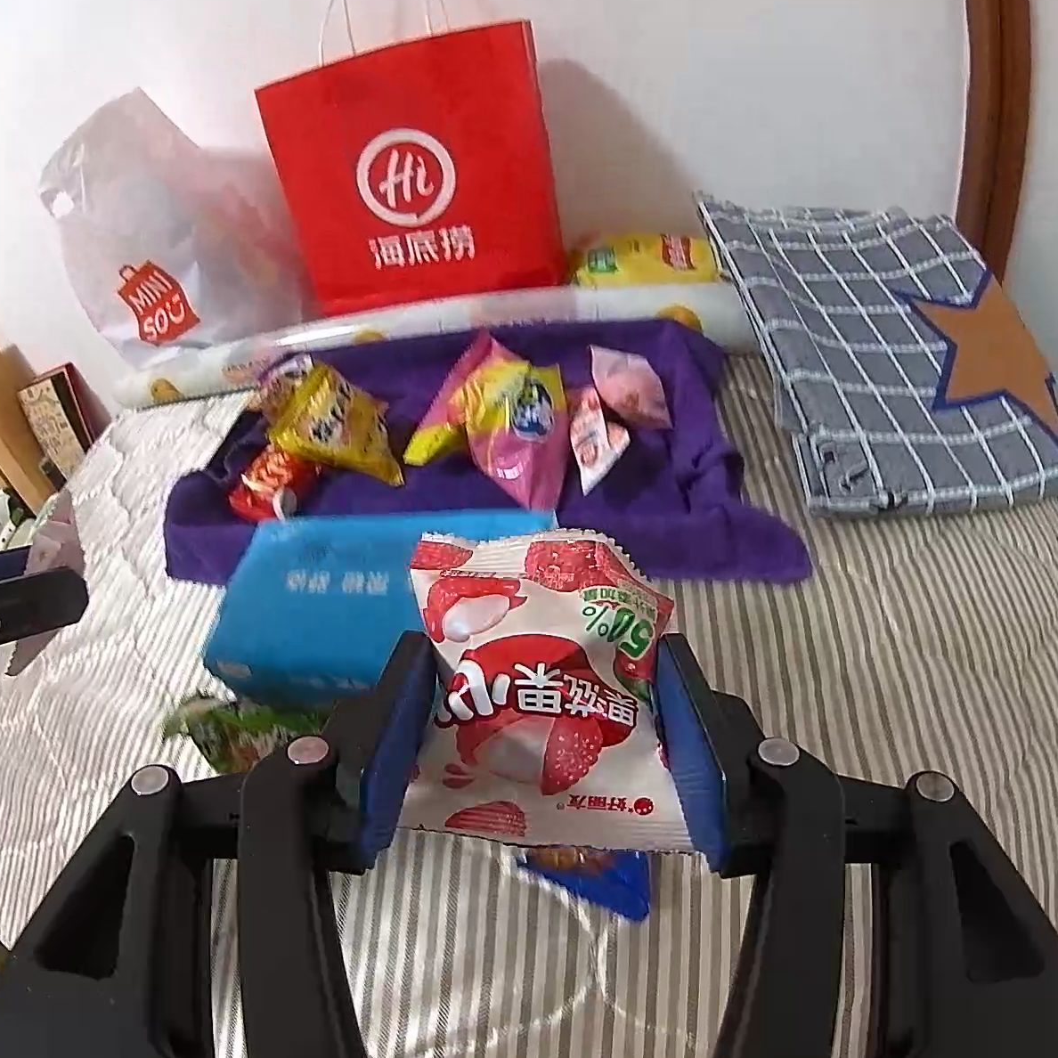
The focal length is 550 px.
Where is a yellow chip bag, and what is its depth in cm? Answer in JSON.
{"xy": [331, 421], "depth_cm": 31.2}
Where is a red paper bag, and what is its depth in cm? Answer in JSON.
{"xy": [410, 152], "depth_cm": 35.7}
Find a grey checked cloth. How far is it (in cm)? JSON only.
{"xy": [826, 285], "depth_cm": 37.1}
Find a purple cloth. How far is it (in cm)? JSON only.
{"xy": [717, 533], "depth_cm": 25.3}
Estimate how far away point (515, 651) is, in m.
0.102
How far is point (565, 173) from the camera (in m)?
0.465
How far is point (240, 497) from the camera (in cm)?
32.6
